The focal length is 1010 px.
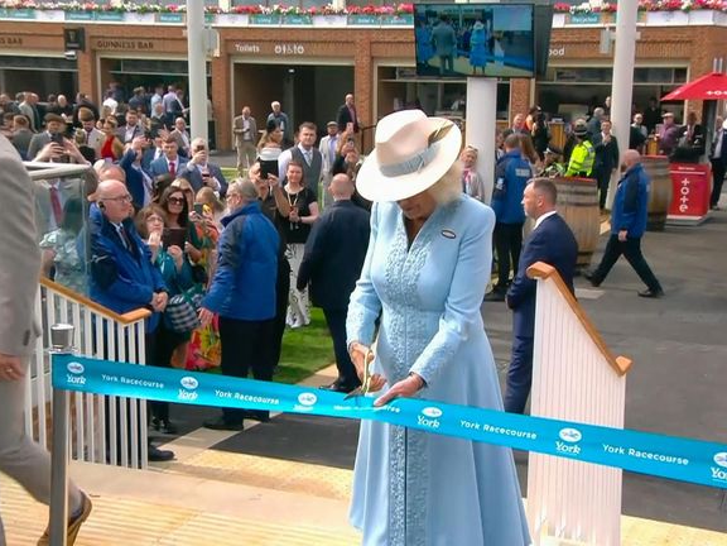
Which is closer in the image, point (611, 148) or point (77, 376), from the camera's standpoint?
point (77, 376)

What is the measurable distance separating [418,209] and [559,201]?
9371 mm

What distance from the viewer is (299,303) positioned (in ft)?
33.9

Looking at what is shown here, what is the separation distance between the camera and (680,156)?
16.4 meters

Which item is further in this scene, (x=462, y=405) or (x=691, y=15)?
(x=691, y=15)

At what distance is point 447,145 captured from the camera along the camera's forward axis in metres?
3.55

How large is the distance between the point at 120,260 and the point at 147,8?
16747mm

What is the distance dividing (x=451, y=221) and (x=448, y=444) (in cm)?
79

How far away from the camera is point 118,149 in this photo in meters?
12.8

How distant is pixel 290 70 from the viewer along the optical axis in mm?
30252

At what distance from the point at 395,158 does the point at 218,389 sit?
1.08 m

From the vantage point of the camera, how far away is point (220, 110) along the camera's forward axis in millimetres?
28367

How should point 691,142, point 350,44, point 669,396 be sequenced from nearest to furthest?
point 669,396 → point 691,142 → point 350,44

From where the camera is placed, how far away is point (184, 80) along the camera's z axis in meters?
29.5

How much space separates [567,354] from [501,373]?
13.2 feet

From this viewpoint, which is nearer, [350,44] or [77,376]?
[77,376]

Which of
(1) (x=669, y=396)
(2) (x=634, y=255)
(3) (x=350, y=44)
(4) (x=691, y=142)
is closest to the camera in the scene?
(1) (x=669, y=396)

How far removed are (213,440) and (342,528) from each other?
232 centimetres

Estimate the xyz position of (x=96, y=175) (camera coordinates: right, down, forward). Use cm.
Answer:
(-185, -68, 705)

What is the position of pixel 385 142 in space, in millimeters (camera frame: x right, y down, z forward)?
(78, -458, 3546)

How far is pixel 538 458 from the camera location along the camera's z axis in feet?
15.0

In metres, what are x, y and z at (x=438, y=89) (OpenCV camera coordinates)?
(2.01, -4.91, 27.00)

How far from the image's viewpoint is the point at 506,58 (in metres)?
11.1
